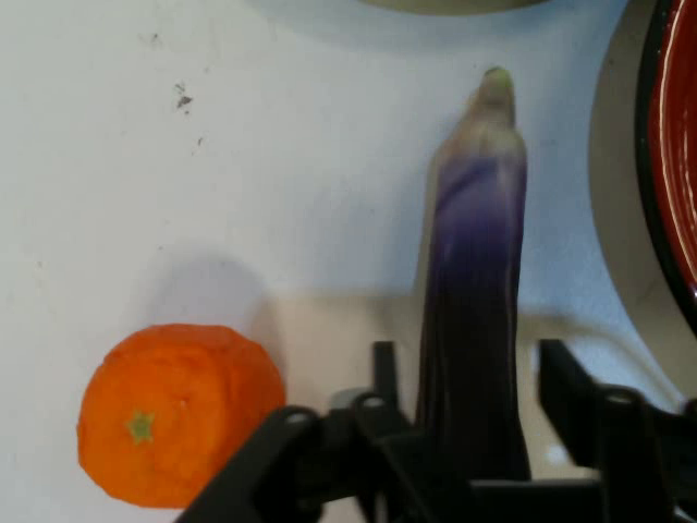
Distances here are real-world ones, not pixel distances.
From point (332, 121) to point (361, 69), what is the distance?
0.90 inches

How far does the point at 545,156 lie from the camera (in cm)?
23.6

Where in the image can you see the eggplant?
[474, 306]

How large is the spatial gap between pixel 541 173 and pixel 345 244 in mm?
75

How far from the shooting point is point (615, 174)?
9.11 inches

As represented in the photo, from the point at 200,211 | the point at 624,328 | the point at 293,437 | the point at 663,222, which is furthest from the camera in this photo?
the point at 200,211

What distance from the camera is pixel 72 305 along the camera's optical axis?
0.843 feet

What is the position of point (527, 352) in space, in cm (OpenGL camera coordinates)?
(6.1, -3.2, -22.8)

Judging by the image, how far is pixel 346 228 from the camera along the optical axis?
0.244 metres

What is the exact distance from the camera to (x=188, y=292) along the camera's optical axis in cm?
25.0

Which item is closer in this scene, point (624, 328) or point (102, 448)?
point (102, 448)

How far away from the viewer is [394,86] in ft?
0.817

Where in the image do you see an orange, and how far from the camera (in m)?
(180, 414), 0.192 m

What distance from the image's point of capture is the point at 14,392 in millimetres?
256

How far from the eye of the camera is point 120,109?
10.47 inches

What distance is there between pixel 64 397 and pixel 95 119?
0.110m

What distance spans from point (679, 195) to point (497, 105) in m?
0.069

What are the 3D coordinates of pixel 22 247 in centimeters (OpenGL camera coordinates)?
(-13.0, 0.5, -26.4)

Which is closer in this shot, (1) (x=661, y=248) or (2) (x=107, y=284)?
(1) (x=661, y=248)
